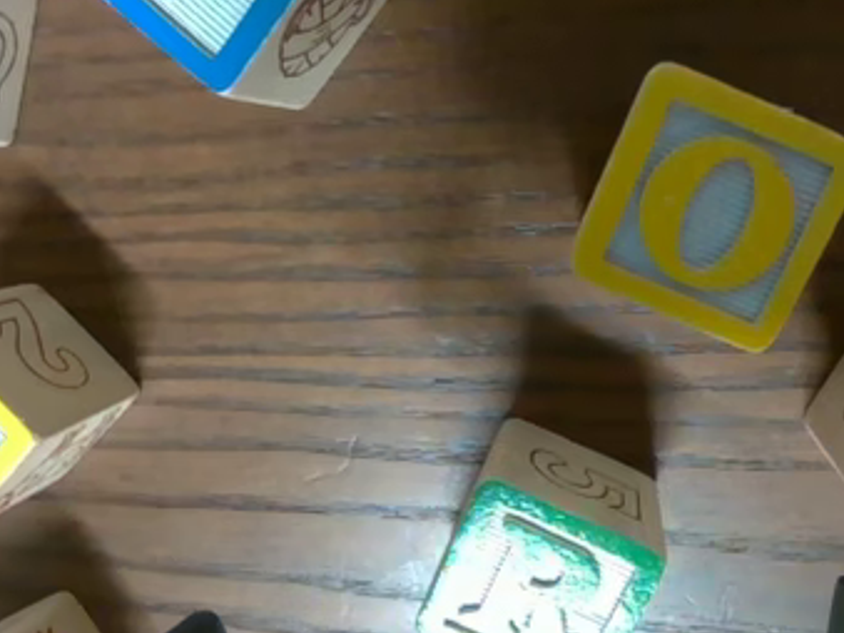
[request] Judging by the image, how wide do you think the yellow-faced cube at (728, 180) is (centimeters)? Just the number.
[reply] 2.9
